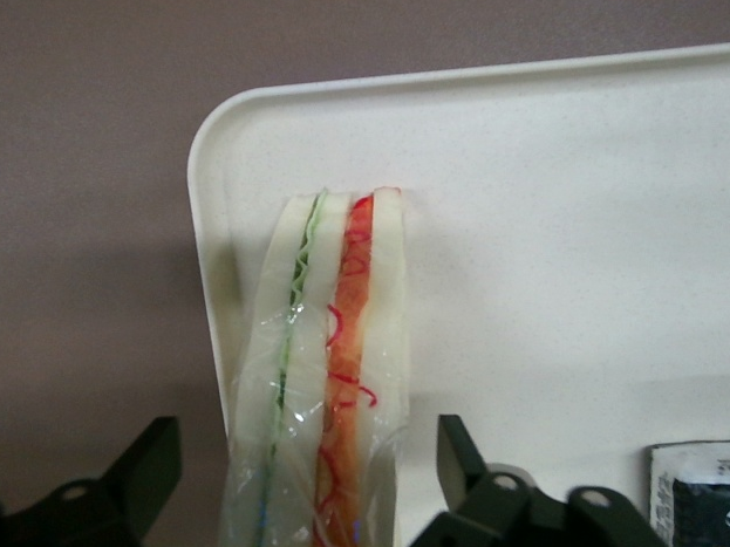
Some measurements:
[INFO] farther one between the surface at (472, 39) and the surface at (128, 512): The surface at (472, 39).
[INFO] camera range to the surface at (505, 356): 200 millimeters.
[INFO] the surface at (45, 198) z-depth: 204 millimeters.
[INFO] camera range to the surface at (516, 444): 207 millimeters.
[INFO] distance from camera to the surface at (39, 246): 208 millimeters.
